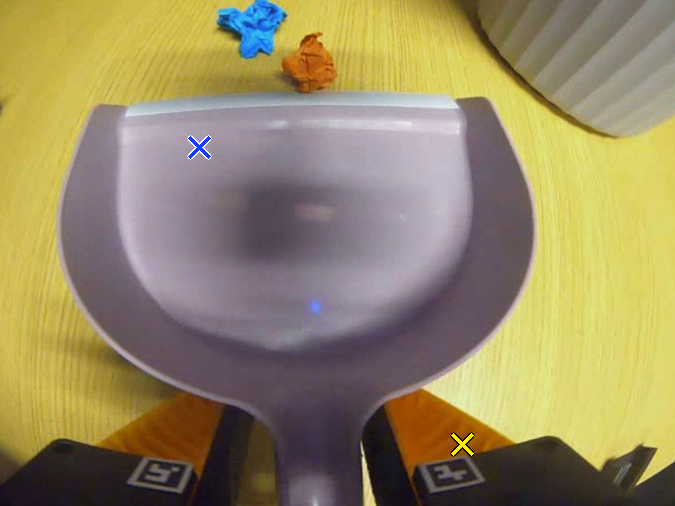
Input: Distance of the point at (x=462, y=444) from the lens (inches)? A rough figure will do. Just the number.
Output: 4
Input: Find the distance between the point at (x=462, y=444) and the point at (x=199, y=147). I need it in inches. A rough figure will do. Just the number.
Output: 7
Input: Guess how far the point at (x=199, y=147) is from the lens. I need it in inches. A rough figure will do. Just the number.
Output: 6
